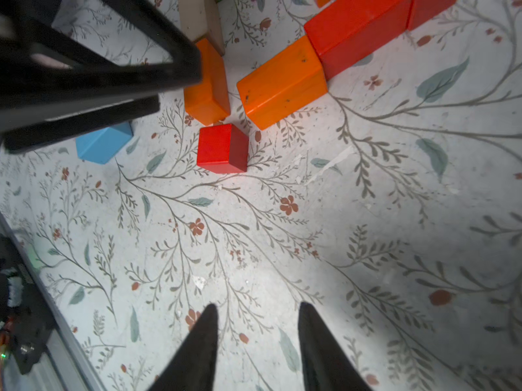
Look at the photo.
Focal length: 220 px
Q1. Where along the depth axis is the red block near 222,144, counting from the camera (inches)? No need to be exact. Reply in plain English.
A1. Seen from the camera, the red block near 222,144 lies at a depth of 7 inches.

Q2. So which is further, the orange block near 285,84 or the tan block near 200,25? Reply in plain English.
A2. Looking at the orange block near 285,84 and the tan block near 200,25, the one further back is the tan block.

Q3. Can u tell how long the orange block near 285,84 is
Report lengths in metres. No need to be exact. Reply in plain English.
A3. Along its longest axis, the orange block near 285,84 measures 0.06 metres.

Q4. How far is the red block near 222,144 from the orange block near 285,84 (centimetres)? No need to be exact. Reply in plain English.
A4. A string stretched from the red block near 222,144 to the orange block near 285,84 would measure 6 centimetres.

